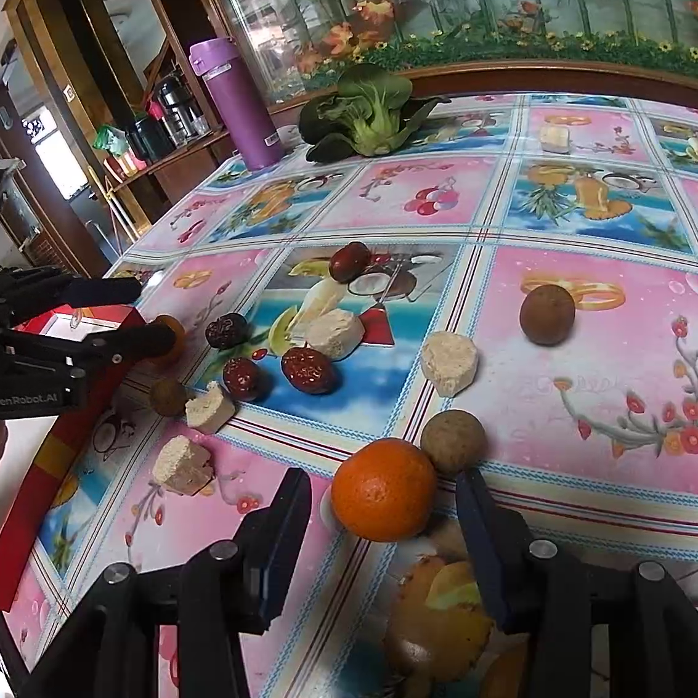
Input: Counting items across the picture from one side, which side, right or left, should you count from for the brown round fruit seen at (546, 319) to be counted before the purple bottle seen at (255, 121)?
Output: right
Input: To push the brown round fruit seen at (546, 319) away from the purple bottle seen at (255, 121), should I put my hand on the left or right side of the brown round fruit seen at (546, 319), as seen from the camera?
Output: left
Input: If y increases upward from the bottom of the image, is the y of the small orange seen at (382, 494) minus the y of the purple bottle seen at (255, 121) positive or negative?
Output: negative
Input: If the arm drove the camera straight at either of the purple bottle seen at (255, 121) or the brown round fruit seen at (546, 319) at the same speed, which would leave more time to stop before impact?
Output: the purple bottle
